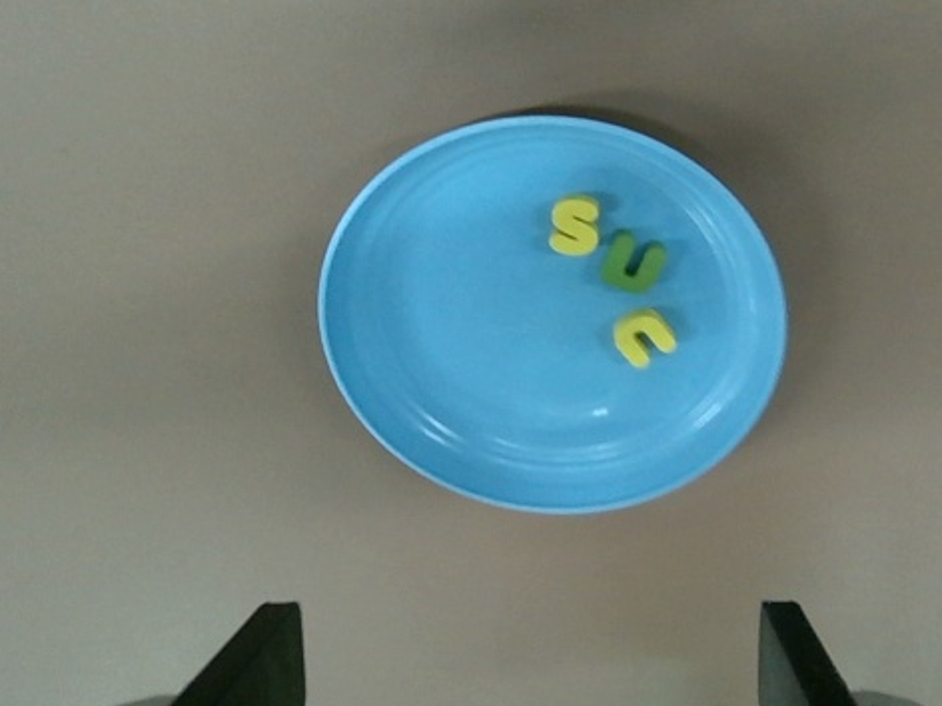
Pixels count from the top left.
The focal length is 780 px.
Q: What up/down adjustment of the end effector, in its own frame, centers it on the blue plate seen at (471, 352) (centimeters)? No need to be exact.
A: up: 3 centimeters
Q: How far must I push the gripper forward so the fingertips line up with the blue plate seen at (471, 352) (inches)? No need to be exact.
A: around 7 inches
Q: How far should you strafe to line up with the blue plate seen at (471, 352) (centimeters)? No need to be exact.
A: left: 4 centimeters
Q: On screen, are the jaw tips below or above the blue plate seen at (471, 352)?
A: below
